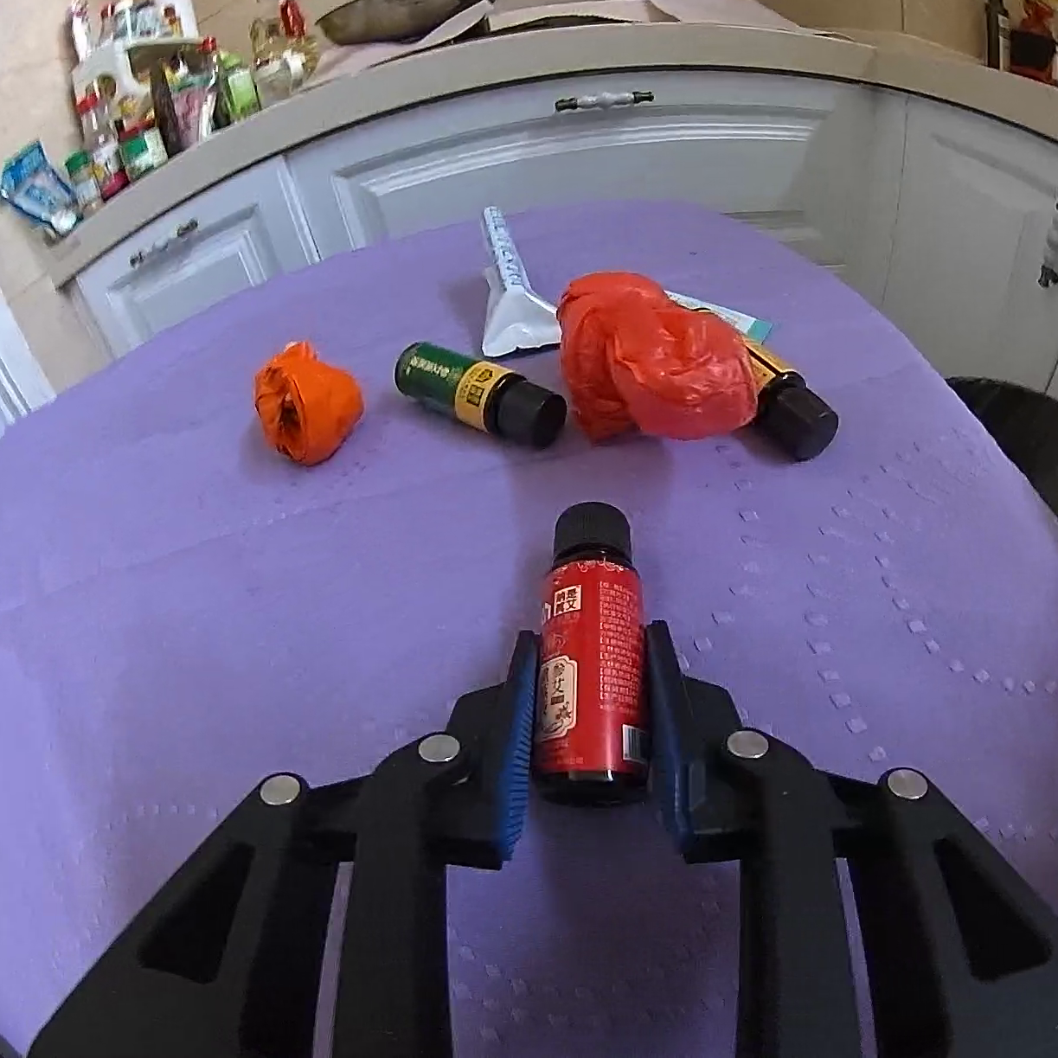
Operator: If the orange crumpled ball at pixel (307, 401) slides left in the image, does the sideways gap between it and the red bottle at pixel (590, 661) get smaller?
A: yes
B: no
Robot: B: no
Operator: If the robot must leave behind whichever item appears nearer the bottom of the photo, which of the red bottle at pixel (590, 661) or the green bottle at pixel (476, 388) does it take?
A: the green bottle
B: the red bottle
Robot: A: the green bottle
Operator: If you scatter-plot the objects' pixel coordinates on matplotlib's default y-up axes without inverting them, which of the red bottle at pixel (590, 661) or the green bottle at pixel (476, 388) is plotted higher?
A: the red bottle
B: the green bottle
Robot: A: the red bottle
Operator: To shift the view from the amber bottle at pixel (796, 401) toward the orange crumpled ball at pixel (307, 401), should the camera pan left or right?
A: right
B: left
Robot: B: left
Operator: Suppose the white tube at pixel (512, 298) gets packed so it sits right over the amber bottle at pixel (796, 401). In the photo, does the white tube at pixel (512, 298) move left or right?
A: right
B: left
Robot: A: right
